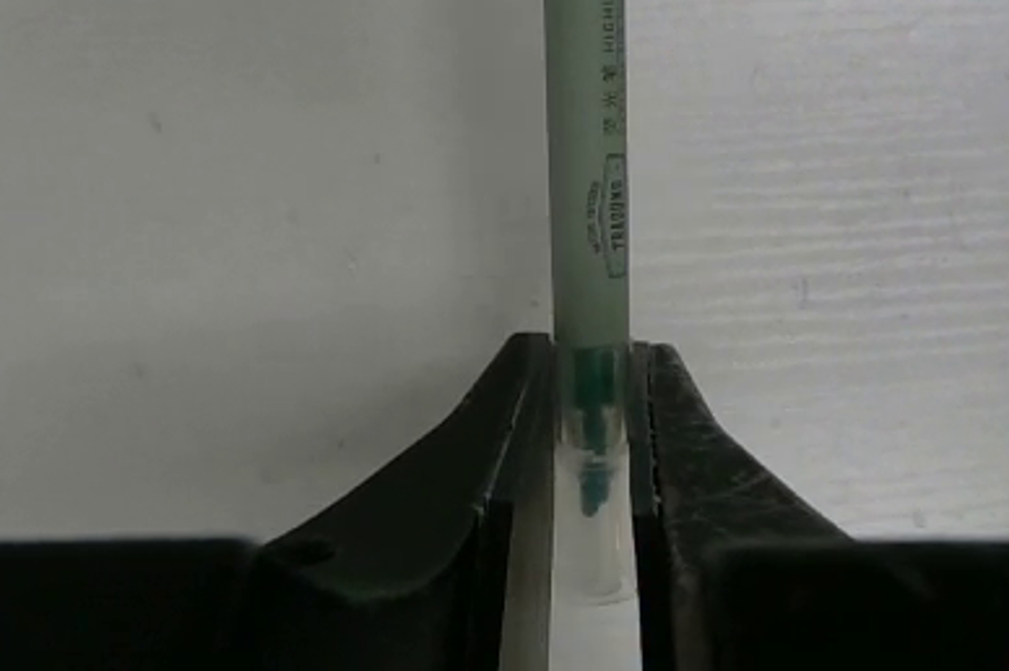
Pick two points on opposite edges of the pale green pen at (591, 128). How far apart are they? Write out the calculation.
True size ≈ 1.1 cm
Edge pixels: (549, 129), (624, 128)
Size in the image = sqrt((624 - 549)^2 + (129 - 128)^2) = 75 px
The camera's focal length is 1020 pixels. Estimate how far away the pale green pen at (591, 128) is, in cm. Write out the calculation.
Depth = focal length * true size / size in the image = 1020 * 1.1 / 75 = 15.0 cm
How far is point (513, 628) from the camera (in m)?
0.091
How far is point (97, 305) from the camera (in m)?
0.182
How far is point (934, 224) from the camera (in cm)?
18.5
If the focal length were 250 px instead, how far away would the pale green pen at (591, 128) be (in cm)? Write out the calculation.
Depth = focal length * true size / size in the image = 250 * 1.1 / 75 = 3.7 cm
